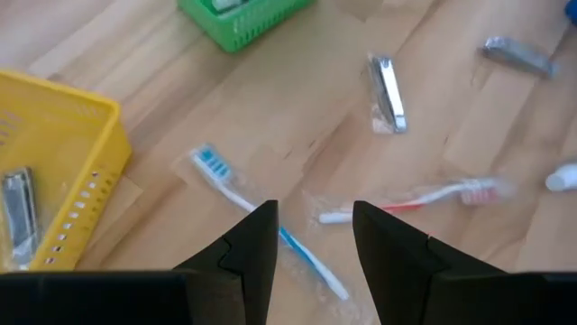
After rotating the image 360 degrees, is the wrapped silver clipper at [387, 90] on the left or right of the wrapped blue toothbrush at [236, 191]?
Right.

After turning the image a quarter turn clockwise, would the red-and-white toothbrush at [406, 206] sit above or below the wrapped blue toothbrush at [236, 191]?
Below.

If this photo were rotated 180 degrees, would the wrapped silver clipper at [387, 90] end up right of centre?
No.

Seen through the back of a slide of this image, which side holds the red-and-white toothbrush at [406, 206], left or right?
Left.

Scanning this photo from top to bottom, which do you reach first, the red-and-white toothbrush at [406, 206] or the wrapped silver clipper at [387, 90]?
The wrapped silver clipper.

